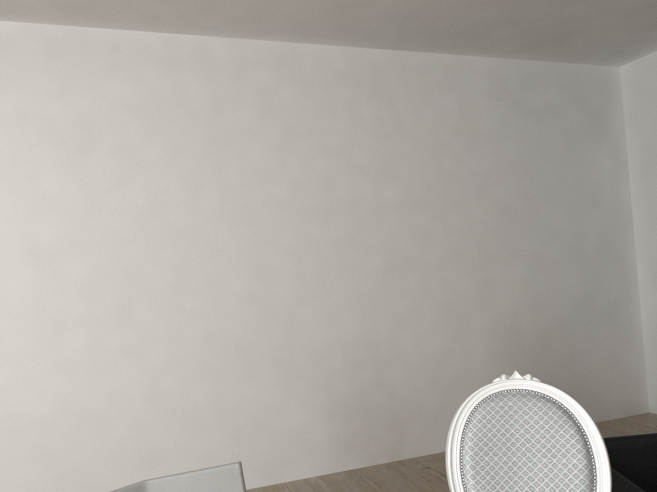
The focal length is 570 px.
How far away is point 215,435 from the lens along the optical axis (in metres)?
2.89

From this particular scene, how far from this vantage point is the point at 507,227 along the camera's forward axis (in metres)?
3.55

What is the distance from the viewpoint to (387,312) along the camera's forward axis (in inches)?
128

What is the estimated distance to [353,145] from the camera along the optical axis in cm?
324

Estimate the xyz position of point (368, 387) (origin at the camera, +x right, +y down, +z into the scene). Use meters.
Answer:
(0.22, 0.79, 3.18)

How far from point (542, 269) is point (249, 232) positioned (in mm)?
1892

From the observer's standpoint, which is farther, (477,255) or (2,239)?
(477,255)

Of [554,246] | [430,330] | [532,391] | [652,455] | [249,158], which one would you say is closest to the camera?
[532,391]

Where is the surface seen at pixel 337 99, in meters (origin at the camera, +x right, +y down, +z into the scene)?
(0.05, -0.83, 3.22)

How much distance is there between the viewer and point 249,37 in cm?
305

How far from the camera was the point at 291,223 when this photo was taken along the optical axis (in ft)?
10.1

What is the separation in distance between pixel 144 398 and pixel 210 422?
35 centimetres

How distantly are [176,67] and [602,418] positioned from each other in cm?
337

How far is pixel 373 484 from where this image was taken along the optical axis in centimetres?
289

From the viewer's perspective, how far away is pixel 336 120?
3.21 meters

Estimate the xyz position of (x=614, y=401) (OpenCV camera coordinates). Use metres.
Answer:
(1.89, 1.03, 3.75)

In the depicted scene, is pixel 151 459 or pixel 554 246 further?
pixel 554 246

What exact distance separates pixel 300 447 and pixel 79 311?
1.33 m

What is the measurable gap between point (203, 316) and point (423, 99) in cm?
180

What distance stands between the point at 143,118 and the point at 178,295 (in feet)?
2.98

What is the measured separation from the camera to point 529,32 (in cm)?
323

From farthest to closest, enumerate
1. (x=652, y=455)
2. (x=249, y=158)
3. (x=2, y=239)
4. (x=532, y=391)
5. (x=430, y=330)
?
(x=430, y=330) → (x=249, y=158) → (x=2, y=239) → (x=652, y=455) → (x=532, y=391)

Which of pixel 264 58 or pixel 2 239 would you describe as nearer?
pixel 2 239
